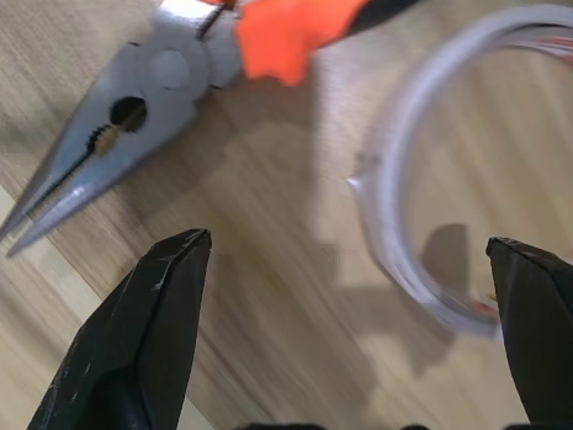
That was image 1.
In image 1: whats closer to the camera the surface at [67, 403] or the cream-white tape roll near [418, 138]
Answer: the surface at [67, 403]
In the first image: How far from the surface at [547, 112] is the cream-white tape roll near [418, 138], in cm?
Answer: around 4.1 cm
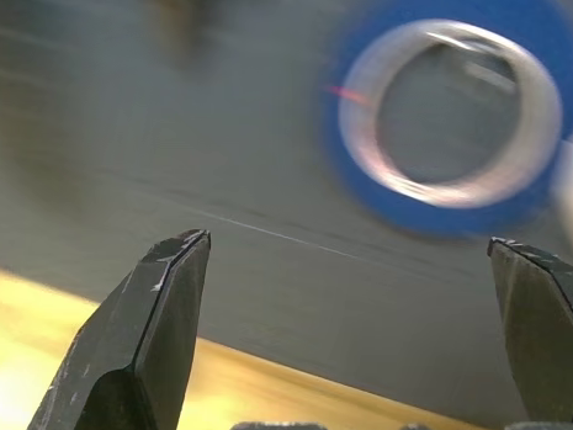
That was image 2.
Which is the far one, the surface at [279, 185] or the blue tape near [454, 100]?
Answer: the surface at [279, 185]
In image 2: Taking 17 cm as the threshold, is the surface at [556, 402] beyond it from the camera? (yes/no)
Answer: no
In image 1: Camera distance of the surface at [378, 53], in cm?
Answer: around 13.1 cm
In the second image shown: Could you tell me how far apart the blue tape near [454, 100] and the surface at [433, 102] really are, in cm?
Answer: around 0.9 cm
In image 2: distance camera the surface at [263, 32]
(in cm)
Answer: around 22.7 cm
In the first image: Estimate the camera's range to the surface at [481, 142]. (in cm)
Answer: around 13.9 cm
